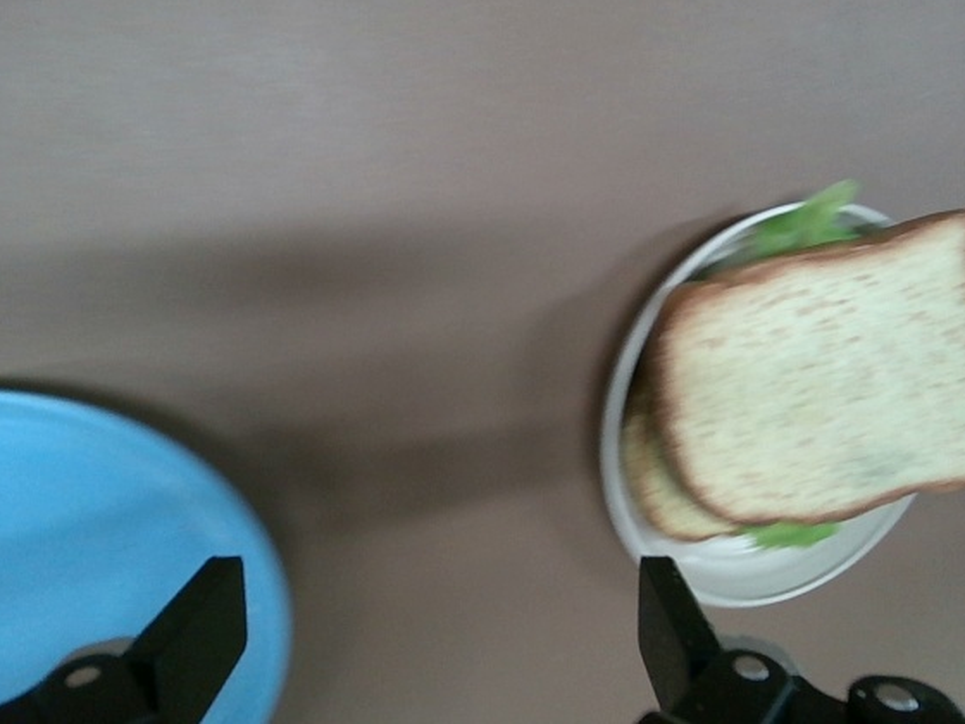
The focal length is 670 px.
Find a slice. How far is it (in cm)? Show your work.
Location: (828, 383)
Endpoints: (804, 250), (867, 508)
Size in the image = √((867 − 804)² + (508 − 250)²) = 266 px
Actual size ≈ 11.1 cm
Distance from the camera = focal length × actual size / size in the image = 670 × 11.1 / 266 = 28.0 cm
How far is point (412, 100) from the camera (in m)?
0.256
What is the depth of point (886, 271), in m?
0.259
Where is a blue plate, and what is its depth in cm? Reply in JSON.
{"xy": [73, 518], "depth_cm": 23.9}
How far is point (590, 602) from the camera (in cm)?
33.0
